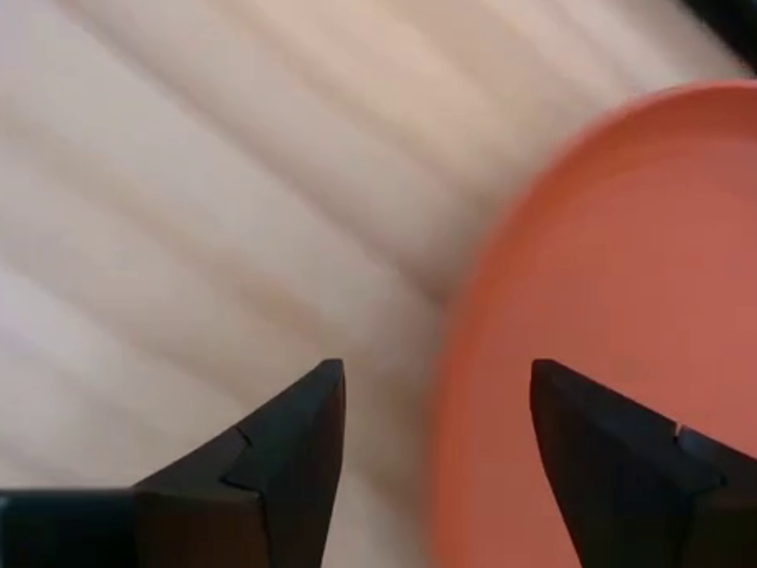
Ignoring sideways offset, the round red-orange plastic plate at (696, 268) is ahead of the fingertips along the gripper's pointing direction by 3 in.
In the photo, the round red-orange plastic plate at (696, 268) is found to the right of the gripper.
